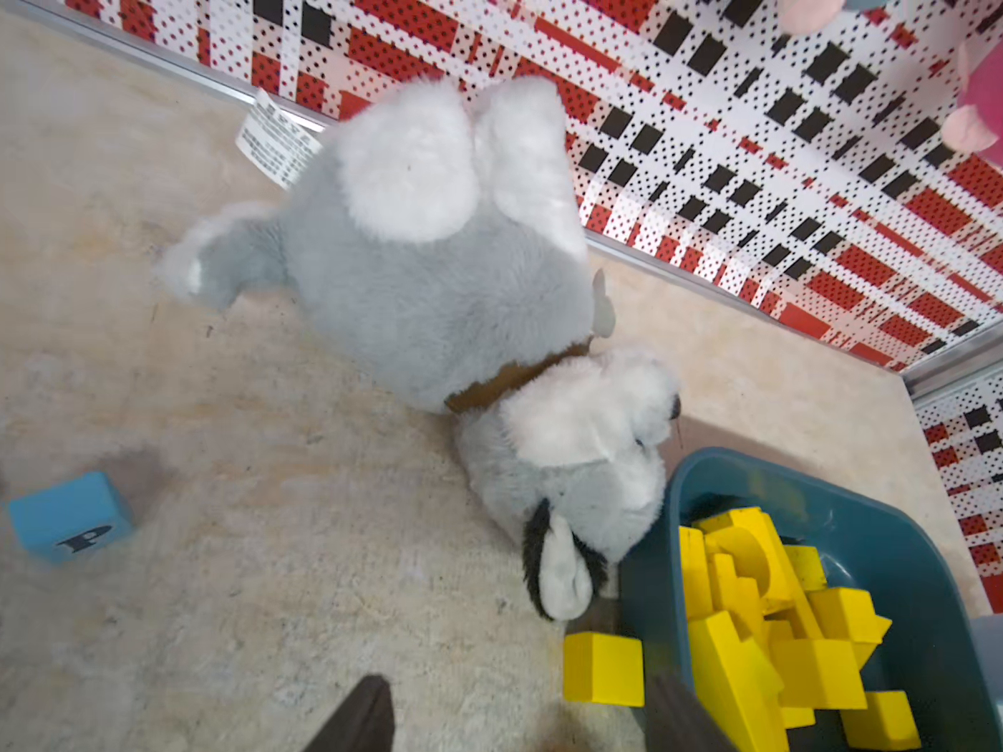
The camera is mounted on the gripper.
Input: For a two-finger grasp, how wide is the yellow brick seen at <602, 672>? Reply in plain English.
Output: A gripper closing on the yellow brick seen at <602, 672> needs an opening of about 4.0 centimetres.
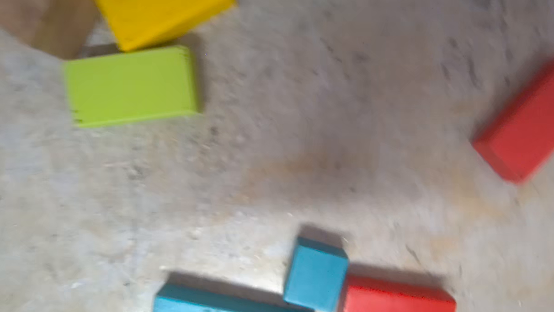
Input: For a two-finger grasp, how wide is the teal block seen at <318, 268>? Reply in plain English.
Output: A gripper closing on the teal block seen at <318, 268> needs an opening of about 2.9 centimetres.
